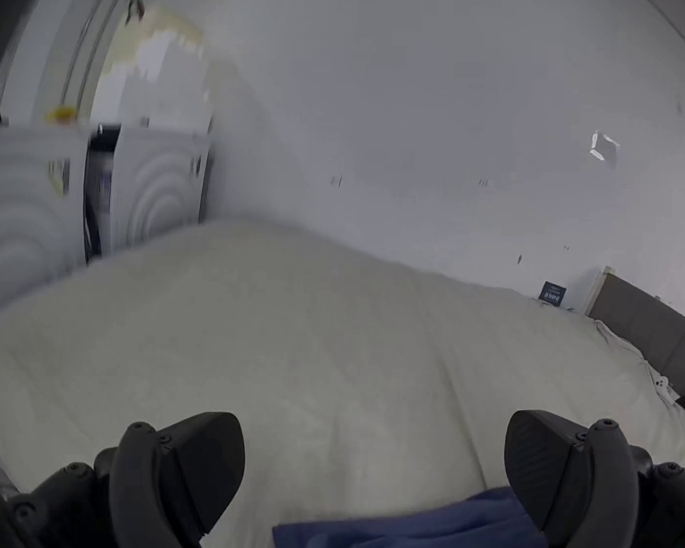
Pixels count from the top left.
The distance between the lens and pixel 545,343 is 29.3 inches.
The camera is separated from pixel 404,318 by 27.3 inches.
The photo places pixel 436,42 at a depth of 36.8 inches.
